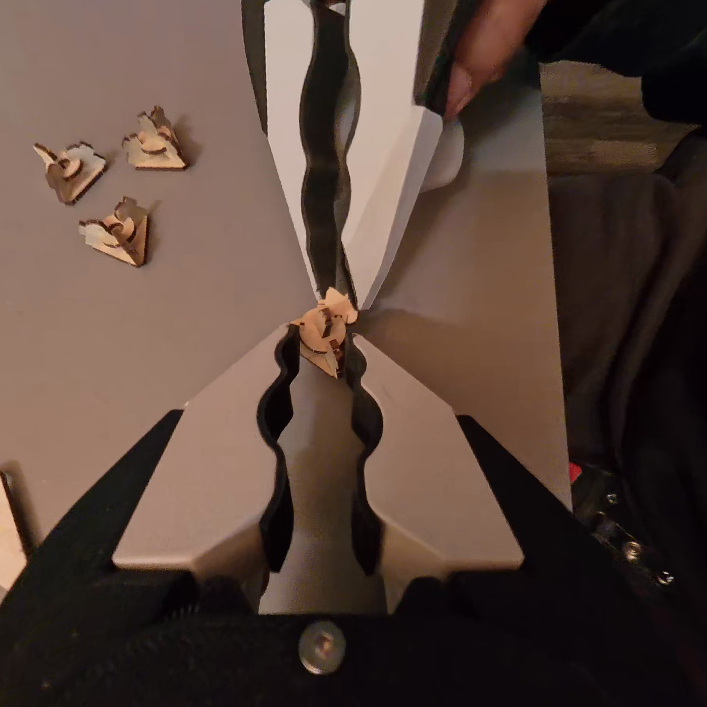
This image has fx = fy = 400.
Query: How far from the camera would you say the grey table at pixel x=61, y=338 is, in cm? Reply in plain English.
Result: The grey table at pixel x=61, y=338 has a depth from the camera of 17.4 centimetres.
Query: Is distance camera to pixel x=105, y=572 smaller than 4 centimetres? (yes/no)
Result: no
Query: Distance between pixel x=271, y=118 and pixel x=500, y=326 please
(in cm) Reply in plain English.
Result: Measured in 3D, the distance from pixel x=271, y=118 to pixel x=500, y=326 is 12.3 centimetres.
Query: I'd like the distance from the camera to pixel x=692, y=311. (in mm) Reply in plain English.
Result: The range from the camera to pixel x=692, y=311 is 233 millimetres.
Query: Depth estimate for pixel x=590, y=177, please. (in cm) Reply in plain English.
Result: In camera coordinates, pixel x=590, y=177 has a depth of 30.5 centimetres.
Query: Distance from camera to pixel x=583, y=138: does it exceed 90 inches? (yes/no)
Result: no
